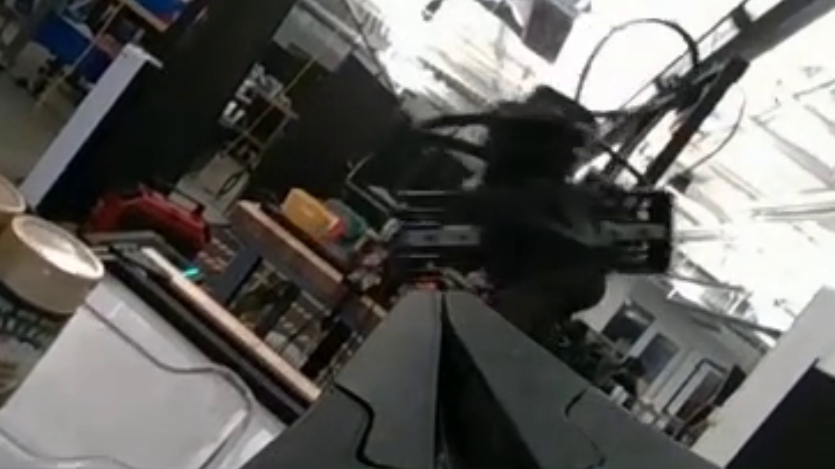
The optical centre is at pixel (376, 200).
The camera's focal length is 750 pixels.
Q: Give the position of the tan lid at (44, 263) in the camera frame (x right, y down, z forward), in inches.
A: (-7.0, 1.3, 15.8)
